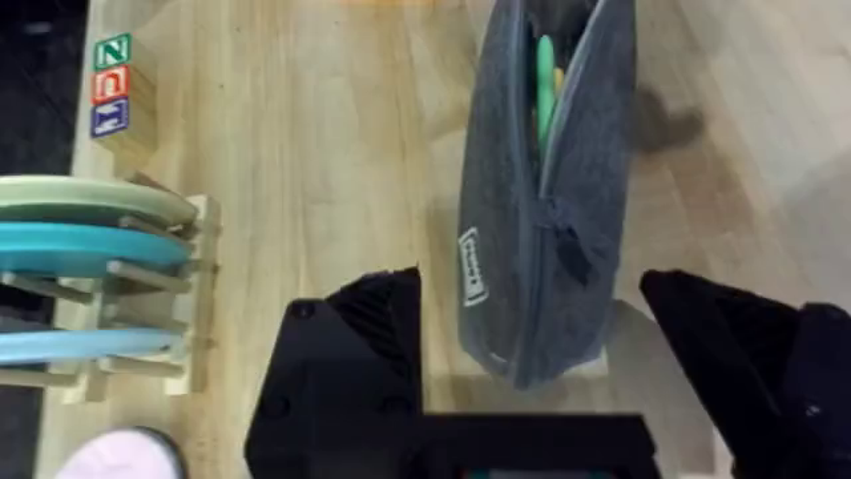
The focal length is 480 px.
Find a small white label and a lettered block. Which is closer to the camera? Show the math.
Small white label: at (471, 266), depth ~ 24.2 cm
Lettered block: at (111, 80), depth ~ 34.8 cm
Comparison: 24.2 < 34.8
Closer: small white label
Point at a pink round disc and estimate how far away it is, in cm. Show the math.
Position in the image: (125, 454)
Edges: (75, 453), (176, 453)
Span in the image = 176 - 75 = 101 px
True span ~ 5.8 cm
Depth = focal length * true span / span in the image = 480 * 5.8 / 101 = 27.6 cm
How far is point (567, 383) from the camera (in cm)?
25.8
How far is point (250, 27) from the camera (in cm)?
38.4
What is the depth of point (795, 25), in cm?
30.4
